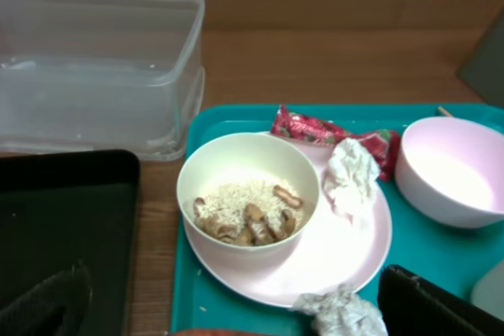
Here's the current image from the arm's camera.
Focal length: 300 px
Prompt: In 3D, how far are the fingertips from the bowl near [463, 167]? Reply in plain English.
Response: Straight-line range from the fingertips to the bowl near [463, 167]: 33.7 cm.

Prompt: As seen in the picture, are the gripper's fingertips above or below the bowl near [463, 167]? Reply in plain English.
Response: In the picture, the gripper's fingertips are below the bowl near [463, 167].

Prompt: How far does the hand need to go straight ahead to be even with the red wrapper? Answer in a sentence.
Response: Along where the gripper points, the separation between its tips and the red wrapper is 21.9 cm.

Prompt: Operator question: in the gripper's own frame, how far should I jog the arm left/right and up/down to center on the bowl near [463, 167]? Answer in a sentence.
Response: The gripper should go 24.6 cm to the right and 6.9 cm down.

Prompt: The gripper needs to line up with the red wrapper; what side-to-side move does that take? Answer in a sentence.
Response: Relative to the jaws, the side-to-side position of the red wrapper is 6.0 cm to the right.

